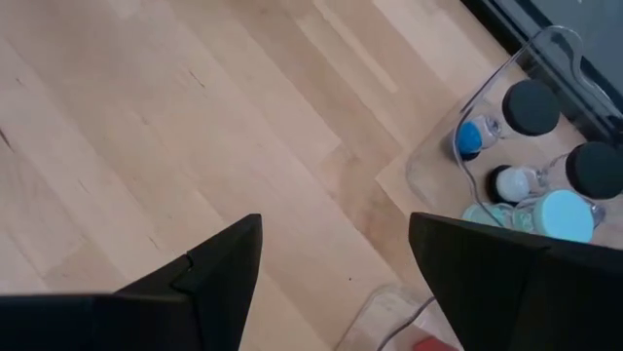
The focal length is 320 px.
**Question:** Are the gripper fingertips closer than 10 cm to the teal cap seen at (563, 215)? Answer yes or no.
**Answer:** No

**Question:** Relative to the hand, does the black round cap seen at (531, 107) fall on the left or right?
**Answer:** Right

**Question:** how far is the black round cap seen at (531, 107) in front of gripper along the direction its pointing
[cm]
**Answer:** About 15.7 cm

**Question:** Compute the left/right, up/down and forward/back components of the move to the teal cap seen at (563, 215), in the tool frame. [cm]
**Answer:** Right: 18.1 cm, down: 5.7 cm, forward: 11.6 cm

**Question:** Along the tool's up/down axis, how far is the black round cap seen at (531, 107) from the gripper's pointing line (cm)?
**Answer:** Up: 1.7 cm

